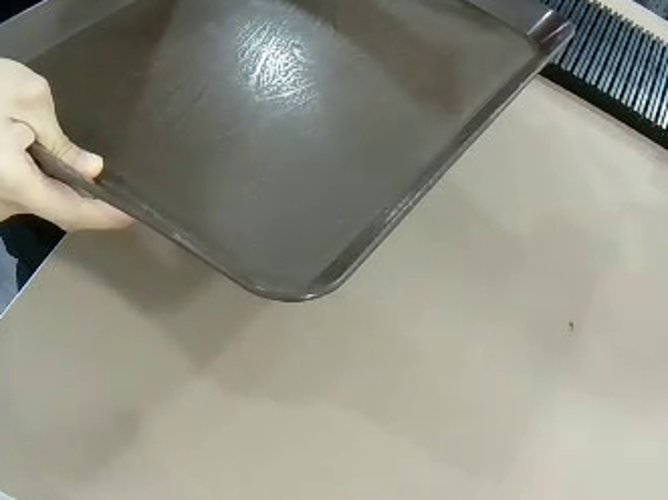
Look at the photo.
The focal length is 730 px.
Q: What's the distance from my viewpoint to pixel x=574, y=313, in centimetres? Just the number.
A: 61.9
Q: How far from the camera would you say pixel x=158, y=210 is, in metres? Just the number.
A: 0.403
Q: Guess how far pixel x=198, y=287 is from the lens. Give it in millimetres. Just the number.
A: 563
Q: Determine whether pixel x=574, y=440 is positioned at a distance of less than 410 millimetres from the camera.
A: no
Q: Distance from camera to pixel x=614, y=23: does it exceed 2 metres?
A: no
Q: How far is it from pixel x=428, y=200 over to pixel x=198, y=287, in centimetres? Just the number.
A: 22.4
